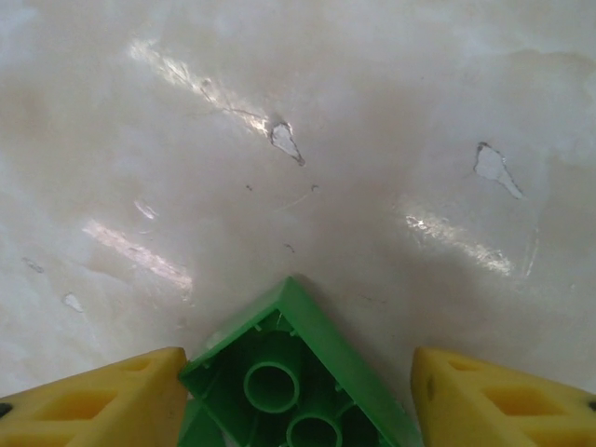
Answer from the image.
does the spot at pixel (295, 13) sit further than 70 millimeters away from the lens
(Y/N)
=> Y
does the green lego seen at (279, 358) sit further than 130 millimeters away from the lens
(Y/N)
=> N
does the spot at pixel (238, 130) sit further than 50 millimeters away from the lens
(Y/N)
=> Y
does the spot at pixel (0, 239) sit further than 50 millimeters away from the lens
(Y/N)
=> Y
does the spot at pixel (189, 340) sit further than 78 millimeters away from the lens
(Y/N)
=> Y
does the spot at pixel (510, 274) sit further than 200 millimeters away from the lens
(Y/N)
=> N
